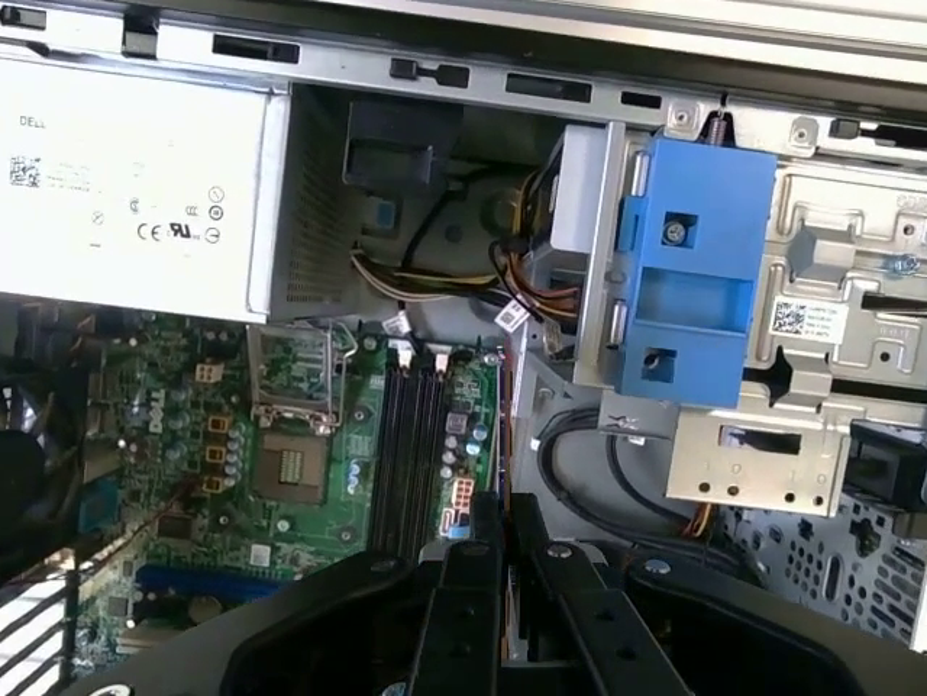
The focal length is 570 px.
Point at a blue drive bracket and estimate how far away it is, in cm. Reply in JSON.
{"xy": [690, 235], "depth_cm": 18.3}
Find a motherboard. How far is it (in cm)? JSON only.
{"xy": [275, 445], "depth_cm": 33.9}
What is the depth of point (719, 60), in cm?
17.3
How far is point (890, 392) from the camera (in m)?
0.194
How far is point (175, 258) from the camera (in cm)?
19.2
